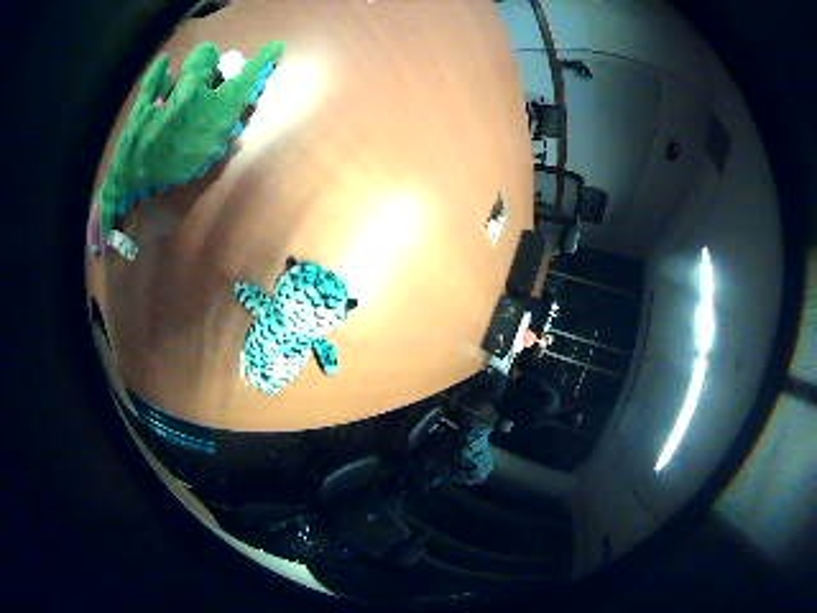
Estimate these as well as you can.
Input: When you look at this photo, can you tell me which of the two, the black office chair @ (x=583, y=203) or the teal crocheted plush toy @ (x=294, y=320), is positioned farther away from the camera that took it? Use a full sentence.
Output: Of the black office chair @ (x=583, y=203) and the teal crocheted plush toy @ (x=294, y=320), the more remote from the camera is the black office chair.
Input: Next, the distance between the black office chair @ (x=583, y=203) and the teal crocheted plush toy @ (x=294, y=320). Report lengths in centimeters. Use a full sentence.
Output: The 3D distance between the black office chair @ (x=583, y=203) and the teal crocheted plush toy @ (x=294, y=320) comes to 163.8 cm.
